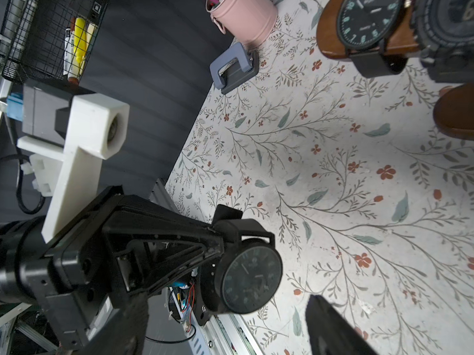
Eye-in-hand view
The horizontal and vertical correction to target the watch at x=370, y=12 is 9.1 cm to the right and 11.4 cm up.
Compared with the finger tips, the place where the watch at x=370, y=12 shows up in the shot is higher.
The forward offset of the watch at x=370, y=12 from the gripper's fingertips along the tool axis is 11.4 cm.
